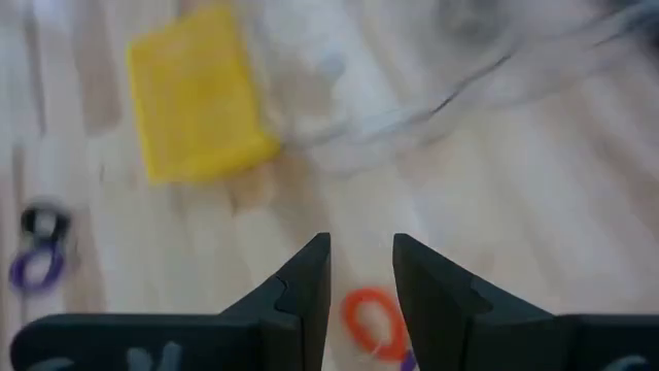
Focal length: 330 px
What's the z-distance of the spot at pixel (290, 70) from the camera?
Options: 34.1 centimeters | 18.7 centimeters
34.1 centimeters
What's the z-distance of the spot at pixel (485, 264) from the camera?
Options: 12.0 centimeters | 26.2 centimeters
26.2 centimeters
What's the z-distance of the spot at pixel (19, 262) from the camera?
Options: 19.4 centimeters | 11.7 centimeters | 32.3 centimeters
32.3 centimeters
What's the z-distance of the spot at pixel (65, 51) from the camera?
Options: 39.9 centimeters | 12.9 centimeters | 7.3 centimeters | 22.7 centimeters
39.9 centimeters
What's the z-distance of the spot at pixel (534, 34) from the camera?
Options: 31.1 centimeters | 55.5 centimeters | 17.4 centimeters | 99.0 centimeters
31.1 centimeters
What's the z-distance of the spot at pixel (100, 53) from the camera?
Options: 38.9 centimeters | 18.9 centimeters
38.9 centimeters
